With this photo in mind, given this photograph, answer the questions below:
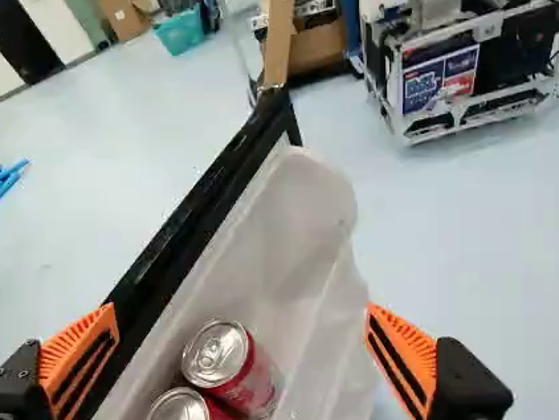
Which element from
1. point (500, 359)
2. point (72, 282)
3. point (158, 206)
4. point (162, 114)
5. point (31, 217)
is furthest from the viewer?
point (162, 114)

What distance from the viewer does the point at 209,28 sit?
4080mm

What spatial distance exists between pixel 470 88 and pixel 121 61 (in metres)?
4.859

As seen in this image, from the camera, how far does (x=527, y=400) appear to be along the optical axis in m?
0.756

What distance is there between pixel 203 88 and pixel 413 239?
2314 mm

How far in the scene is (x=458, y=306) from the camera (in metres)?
0.951

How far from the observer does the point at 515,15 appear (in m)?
1.137

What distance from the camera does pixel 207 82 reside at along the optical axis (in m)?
2.869

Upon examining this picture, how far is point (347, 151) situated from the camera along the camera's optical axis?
1.601m

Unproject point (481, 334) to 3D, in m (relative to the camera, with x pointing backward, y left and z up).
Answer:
(-0.884, -0.533, -0.335)

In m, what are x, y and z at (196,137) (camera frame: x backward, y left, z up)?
(-2.198, 0.579, 0.501)

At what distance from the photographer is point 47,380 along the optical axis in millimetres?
104

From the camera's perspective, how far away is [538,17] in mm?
1145

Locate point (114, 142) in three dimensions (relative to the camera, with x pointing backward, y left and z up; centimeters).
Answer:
(-258.8, 139.7, 57.3)

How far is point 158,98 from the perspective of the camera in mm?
2998

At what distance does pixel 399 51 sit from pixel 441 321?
2.905 ft

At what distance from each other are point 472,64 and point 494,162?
360mm

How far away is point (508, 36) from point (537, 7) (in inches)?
3.82

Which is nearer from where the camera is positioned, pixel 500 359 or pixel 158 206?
pixel 500 359

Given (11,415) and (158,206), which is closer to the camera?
(11,415)

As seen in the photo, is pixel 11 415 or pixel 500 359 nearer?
pixel 11 415

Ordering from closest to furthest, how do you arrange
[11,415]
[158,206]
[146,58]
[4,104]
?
1. [11,415]
2. [158,206]
3. [146,58]
4. [4,104]

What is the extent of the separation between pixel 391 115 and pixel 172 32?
3.272 m
